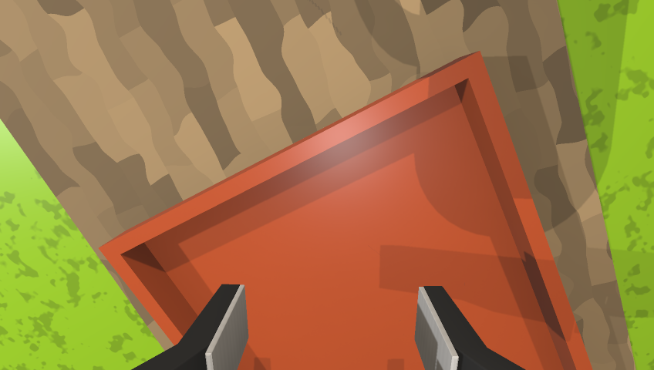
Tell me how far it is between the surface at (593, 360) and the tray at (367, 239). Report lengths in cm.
15.0 cm

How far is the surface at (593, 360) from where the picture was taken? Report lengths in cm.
17.2 cm

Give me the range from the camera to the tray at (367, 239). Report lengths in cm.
15.1 cm

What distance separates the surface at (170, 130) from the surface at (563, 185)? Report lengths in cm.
18.6 cm

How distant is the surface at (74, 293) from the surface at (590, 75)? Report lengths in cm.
27.6 cm

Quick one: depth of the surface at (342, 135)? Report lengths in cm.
12.1 cm

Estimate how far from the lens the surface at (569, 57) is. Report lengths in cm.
13.0 cm

